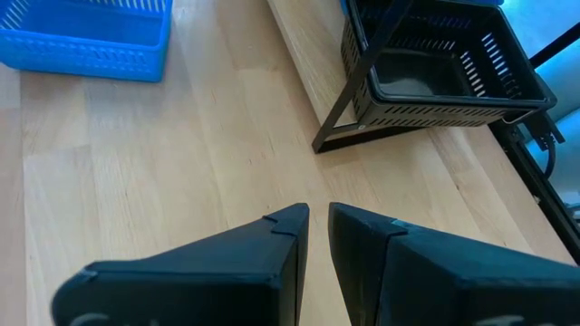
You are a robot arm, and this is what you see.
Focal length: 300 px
Against the black basket located at (x=454, y=77), is the blue basket located at (x=43, y=40) positioned right or left in this shot?
=> left
Would going 100 mm forward take the gripper's fingertips beyond the black basket located at (x=454, y=77)?
=> no
